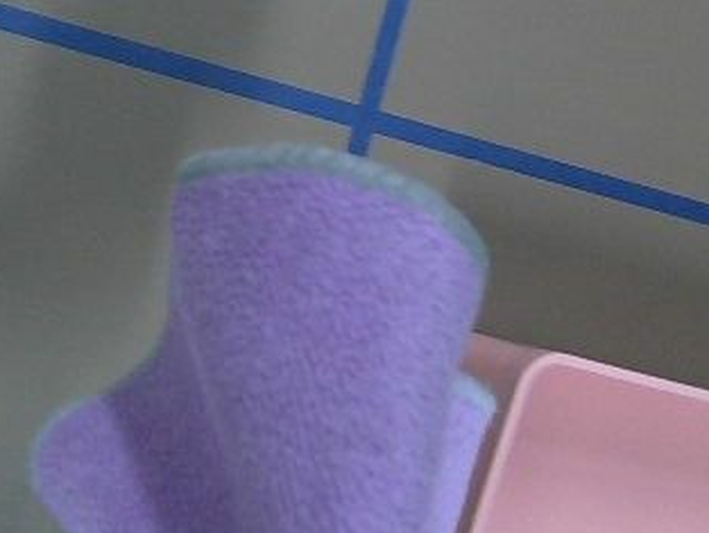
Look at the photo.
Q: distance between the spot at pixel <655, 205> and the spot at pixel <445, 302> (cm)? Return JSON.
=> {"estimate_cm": 35.6}
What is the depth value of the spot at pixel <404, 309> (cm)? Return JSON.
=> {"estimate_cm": 17.5}
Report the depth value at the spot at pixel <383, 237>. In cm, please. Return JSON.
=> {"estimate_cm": 17.9}
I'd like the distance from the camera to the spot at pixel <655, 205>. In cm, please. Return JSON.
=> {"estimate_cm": 51.1}
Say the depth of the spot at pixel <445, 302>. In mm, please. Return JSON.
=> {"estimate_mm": 181}
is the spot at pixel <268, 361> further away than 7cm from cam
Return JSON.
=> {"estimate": true}
